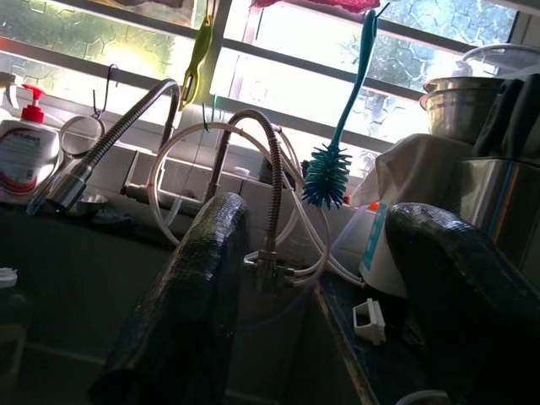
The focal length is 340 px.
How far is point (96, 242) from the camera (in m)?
0.541
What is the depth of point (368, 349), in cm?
36.1
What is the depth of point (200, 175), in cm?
57.3
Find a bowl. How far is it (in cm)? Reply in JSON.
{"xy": [458, 111], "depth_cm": 46.0}
